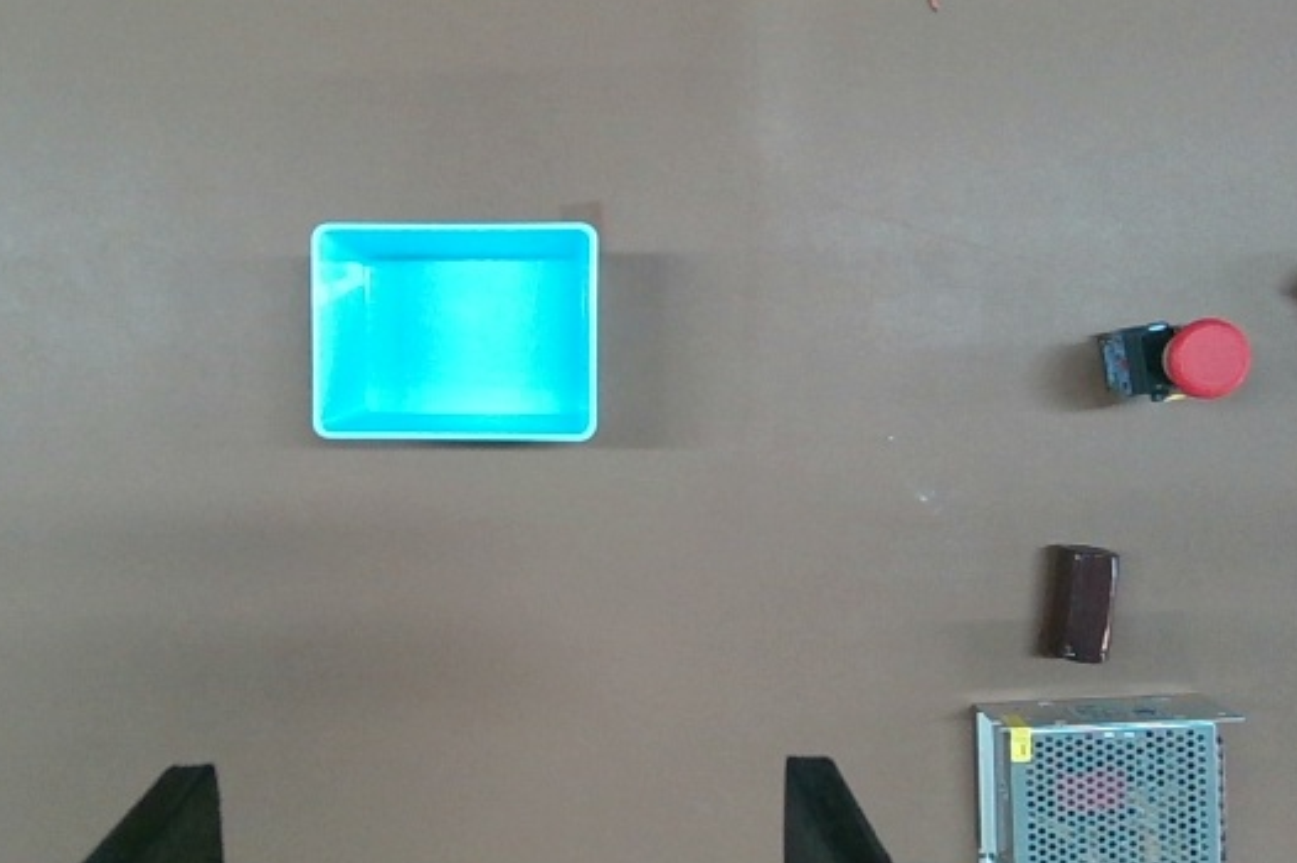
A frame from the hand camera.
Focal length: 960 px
width across the red button located at (1209, 351) (m) = 0.040
